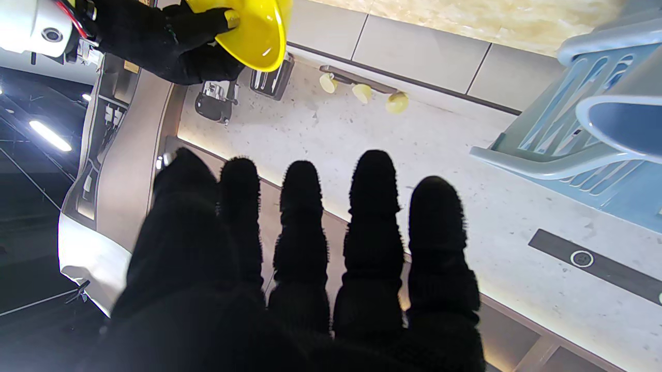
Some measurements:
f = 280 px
Q1. how far is it the yellow bowl seen at [256, 31] to the dishrack seen at [595, 124]
A) 17 cm
B) 93 cm
C) 53 cm
D) 30 cm
A1. D)

Q2. Which of the yellow bowl seen at [256, 31] or the dishrack seen at [595, 124] is the shorter distance from the camera?
A) the dishrack
B) the yellow bowl
A2. A)

Q3. please estimate depth for pixel [328, 211]
A) 138 cm
B) 66 cm
A3. B)

Q4. Pixel [40, 351] is how far from the camera?
A) 233 cm
B) 117 cm
A4. A)

Q5. Pixel [36, 175] to pixel [328, 211], how far?
A) 140 cm
B) 235 cm
C) 394 cm
D) 662 cm
A5. C)

Q6. Let me check the distance from pixel [315, 103] to pixel [190, 41].
A) 83 cm
B) 338 cm
C) 167 cm
D) 41 cm
A6. D)

